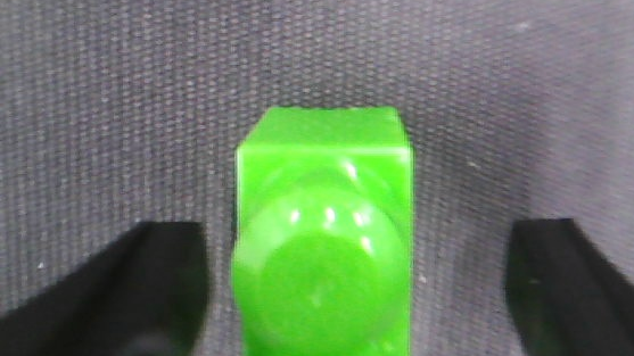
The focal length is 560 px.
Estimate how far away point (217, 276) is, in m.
0.139
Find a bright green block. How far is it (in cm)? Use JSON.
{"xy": [322, 257], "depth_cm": 8.6}
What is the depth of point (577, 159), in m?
0.136
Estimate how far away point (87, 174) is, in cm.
13.8
